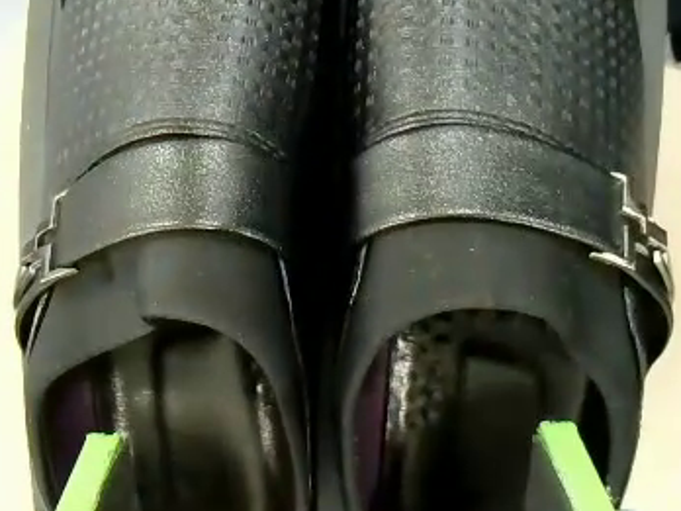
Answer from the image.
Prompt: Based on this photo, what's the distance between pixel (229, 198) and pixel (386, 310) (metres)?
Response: Just about 0.040 meters.

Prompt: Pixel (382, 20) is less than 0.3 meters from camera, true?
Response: yes

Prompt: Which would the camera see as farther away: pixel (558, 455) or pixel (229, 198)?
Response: That would be pixel (229, 198).

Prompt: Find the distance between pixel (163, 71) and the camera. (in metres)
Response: Maybe 0.159 meters.

